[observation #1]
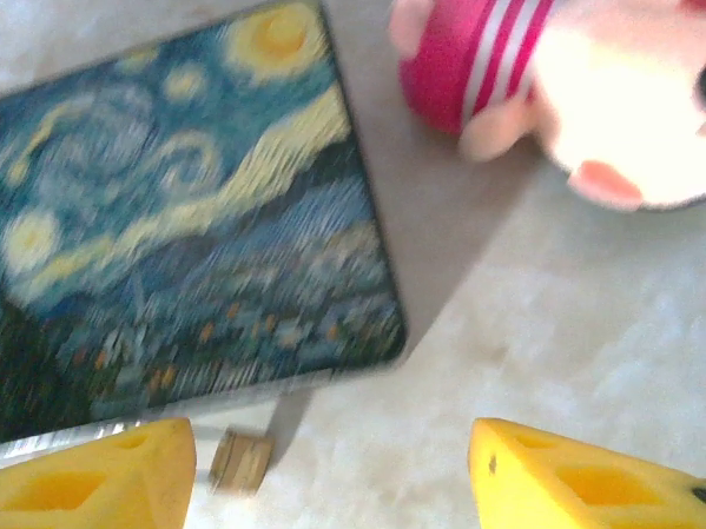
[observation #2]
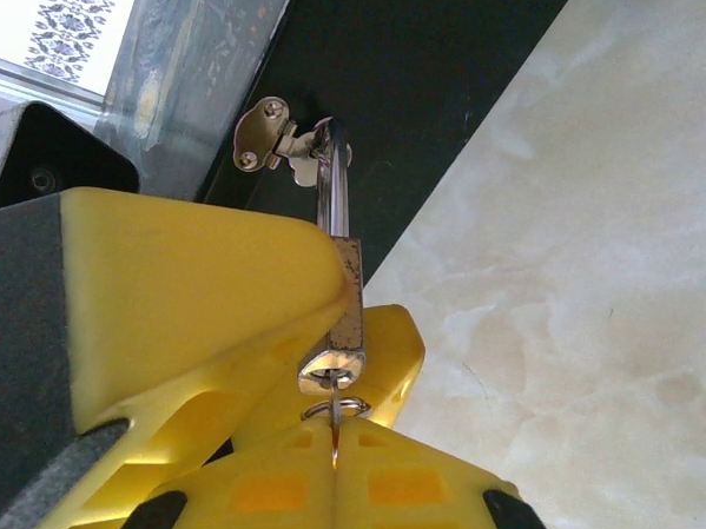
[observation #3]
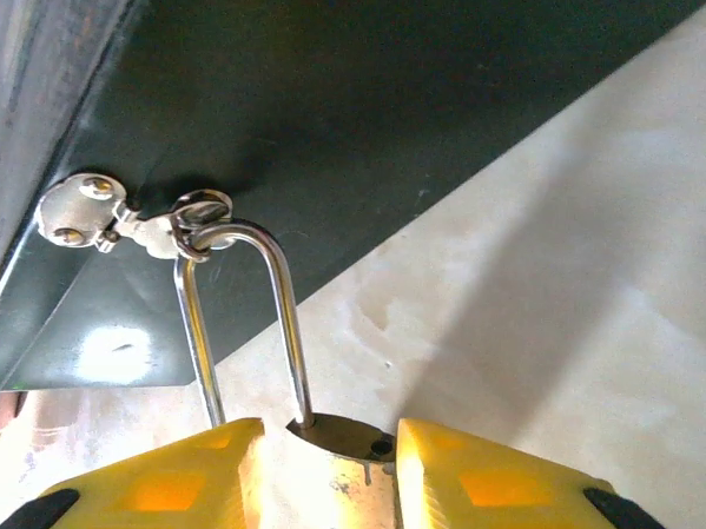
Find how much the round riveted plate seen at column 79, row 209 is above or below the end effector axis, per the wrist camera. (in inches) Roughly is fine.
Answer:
2 in up
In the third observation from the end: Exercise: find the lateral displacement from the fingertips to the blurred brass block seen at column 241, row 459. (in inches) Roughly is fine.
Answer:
2 in to the left
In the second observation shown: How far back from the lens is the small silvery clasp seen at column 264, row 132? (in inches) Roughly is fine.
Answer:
Approx. 5 in
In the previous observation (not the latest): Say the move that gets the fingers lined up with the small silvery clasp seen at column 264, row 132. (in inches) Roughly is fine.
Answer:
1 in to the left / 2 in up
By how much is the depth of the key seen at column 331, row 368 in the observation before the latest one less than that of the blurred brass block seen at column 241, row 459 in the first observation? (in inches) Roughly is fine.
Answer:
6 in
